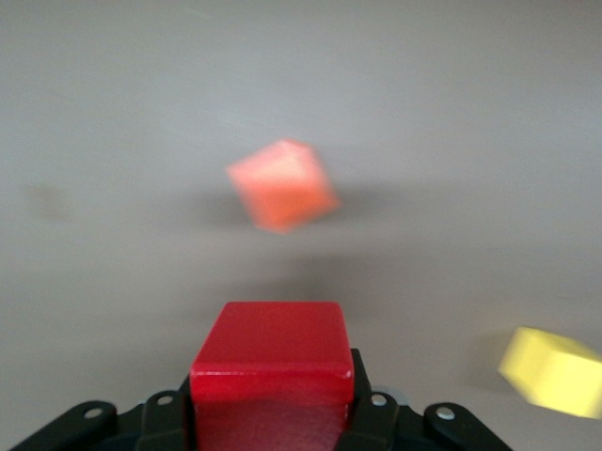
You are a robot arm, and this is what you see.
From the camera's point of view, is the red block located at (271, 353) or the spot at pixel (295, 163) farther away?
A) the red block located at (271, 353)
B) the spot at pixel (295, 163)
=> B
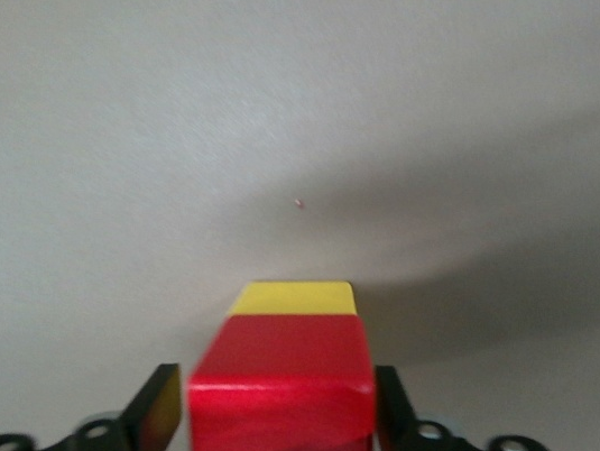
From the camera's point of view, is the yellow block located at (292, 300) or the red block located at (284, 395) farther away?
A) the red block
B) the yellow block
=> B
